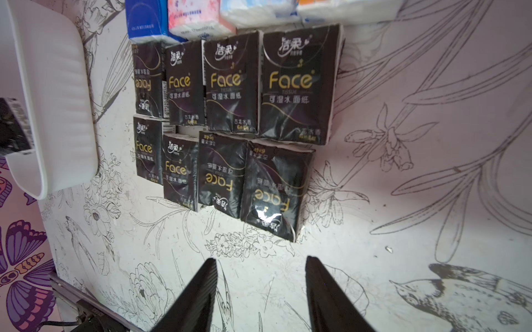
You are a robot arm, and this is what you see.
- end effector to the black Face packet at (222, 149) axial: 0.072 m
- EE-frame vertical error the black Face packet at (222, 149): up: 0.031 m
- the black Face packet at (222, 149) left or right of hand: left
